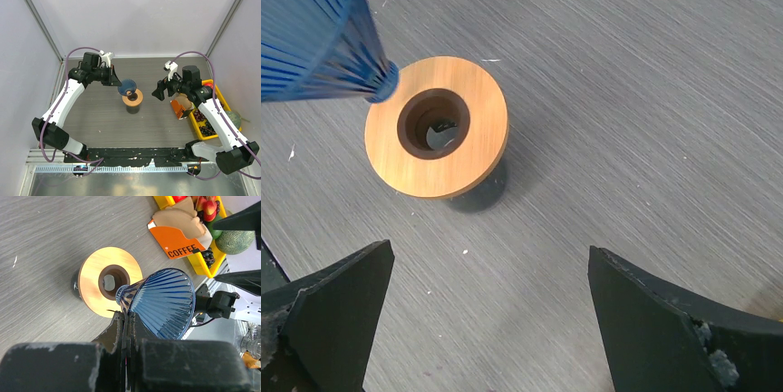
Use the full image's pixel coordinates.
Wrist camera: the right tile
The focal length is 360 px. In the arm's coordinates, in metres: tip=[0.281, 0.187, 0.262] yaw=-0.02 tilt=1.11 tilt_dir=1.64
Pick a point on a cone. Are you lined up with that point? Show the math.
Cone: at (284, 38)
Going straight down, the gripper lands at: (533, 278)
Gap right in the image ≈ -0.100 m
Gap up in the image ≈ 0.105 m
Image right, in the arm's axes = (cos(yaw), sin(yaw)) = (cos(-0.02), sin(-0.02)) = (1.000, -0.020)
Image up, in the arm's axes = (-sin(yaw), cos(yaw)) = (0.020, 1.000)
Move = gap right × image right + gap up × image up = -0.100 × (1.000, -0.020) + 0.105 × (0.020, 1.000) = (-0.098, 0.107) m
Goal = tip + move = (0.281, 0.187) + (-0.098, 0.107) = (0.183, 0.294) m
Length of the move = √((-0.098)² + 0.107²) = 0.145 m
Lined up (within 0.02 m)? 0.145 ≥ 0.02, so no
